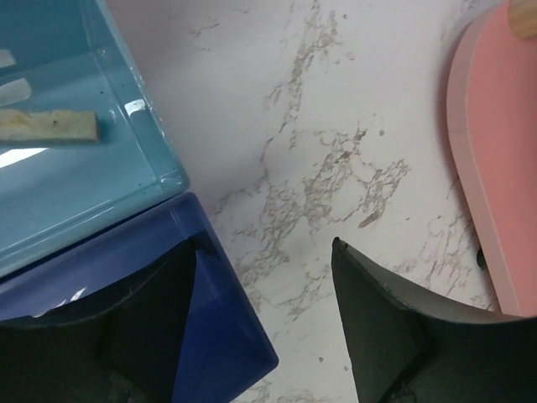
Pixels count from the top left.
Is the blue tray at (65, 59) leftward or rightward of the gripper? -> Left, that's it.
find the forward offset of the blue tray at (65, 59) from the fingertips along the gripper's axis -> Approx. 2.7 inches.
